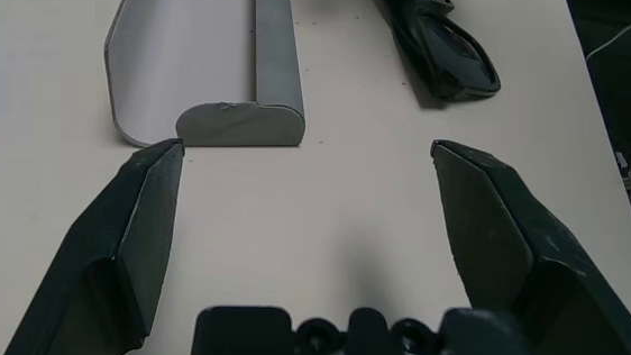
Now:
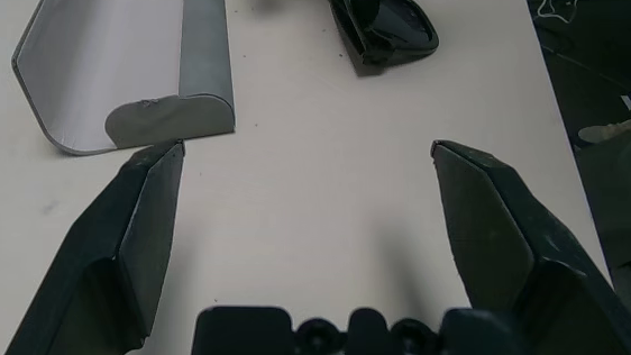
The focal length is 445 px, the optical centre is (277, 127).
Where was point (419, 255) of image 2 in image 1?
hidden
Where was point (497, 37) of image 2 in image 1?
[557, 89]
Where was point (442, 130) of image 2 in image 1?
hidden
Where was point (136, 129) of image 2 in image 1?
[205, 130]
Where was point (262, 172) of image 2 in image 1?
[329, 191]
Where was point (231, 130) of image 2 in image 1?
[297, 144]
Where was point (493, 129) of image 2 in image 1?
[556, 180]
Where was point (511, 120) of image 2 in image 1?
[573, 174]
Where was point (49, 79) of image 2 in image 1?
[124, 66]
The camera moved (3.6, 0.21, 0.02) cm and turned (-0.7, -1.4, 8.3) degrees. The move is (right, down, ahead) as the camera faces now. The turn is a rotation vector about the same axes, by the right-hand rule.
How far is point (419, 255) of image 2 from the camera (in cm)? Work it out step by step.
In image 1: hidden, so can't triangulate
Depth by eye: about 15.2 cm
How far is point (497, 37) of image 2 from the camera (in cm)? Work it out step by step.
In image 1: (557, 89)
Lens distortion: small
Corrected for the turn = (557, 89) rotated by (0.7, 1.4, -8.3) degrees = (564, 41)
Parallax in x = 564 - 497 = 67 px
Pixels from centre = 564 - 277 = 287 px
Depth = (focal length * move right - pixels from centre * move ahead) / parallax = (445 * 3.6 - 287 * 0.02) / 67 = (1602 - 5.74) / 67 = 1596.26 / 67 = 23.8 cm
